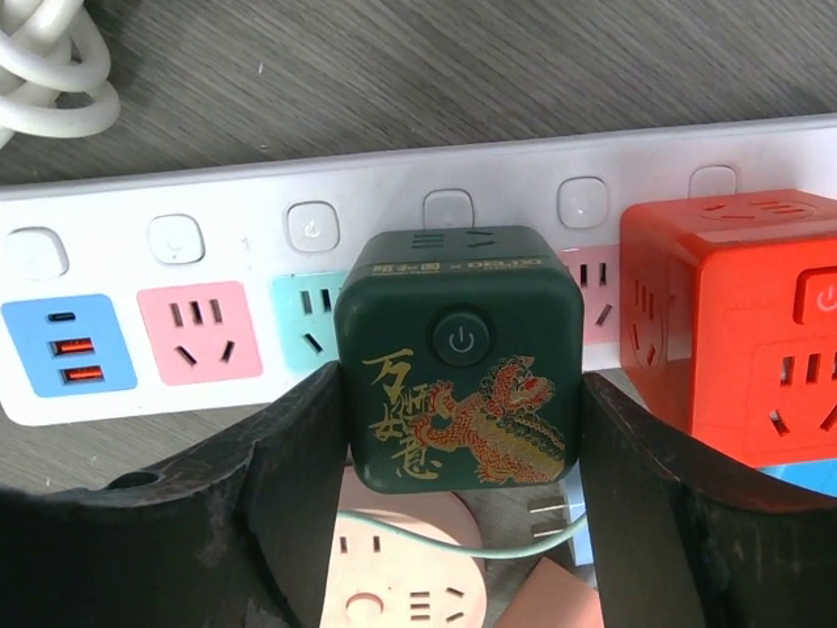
If the arm on the image's right takes whichever of the two is further right, which does it take, the dark green dragon-printed cube plug or the white power strip? the dark green dragon-printed cube plug
To slip past the white power strip without contact, should the gripper travel along the left or right part of the frame? right
